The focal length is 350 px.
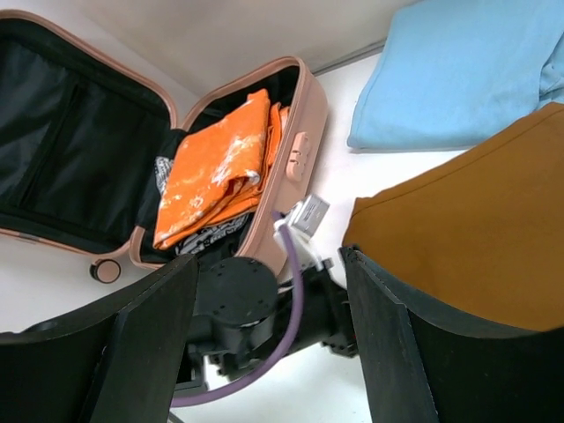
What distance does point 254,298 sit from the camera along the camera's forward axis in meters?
0.240

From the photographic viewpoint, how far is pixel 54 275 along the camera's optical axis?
742 millimetres

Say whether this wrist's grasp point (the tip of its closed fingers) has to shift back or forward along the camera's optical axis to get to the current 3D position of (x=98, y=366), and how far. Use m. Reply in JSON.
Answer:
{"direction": "back", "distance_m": 0.079}

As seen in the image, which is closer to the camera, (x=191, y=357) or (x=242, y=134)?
(x=191, y=357)

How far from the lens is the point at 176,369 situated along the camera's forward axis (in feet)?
0.389

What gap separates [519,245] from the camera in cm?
33.7

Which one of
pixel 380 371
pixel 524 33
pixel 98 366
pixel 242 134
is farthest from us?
pixel 242 134

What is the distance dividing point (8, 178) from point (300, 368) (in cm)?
61.8

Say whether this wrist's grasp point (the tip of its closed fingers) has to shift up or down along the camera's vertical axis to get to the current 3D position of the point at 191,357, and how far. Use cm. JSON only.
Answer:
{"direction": "down", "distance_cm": 8.8}

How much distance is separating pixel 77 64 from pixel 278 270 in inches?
23.57

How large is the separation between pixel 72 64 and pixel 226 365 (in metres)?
0.712

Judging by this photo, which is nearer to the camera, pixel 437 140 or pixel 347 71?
pixel 437 140

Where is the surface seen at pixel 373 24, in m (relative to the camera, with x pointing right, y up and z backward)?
(0.164, 0.348, -0.632)

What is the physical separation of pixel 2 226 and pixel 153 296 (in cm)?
69.6

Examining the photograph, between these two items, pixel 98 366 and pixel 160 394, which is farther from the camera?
pixel 160 394

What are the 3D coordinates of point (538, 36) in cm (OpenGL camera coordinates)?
(29.6, 20.6, -40.0)

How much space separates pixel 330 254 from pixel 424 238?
0.143 m

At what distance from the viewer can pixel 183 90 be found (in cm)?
92.0

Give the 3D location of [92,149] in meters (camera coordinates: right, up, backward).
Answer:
(-0.401, 0.136, -0.726)

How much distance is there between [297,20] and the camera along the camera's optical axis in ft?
2.184

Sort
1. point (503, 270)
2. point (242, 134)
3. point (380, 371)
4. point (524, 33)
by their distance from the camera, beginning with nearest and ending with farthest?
point (380, 371) → point (503, 270) → point (524, 33) → point (242, 134)

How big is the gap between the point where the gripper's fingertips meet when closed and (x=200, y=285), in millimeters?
111

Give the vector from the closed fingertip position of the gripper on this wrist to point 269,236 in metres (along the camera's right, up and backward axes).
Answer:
(-0.015, -0.012, -0.339)

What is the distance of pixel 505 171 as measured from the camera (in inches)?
14.38

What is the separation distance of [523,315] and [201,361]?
28.4 centimetres

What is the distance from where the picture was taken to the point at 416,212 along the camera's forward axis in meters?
0.422

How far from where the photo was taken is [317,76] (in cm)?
73.4
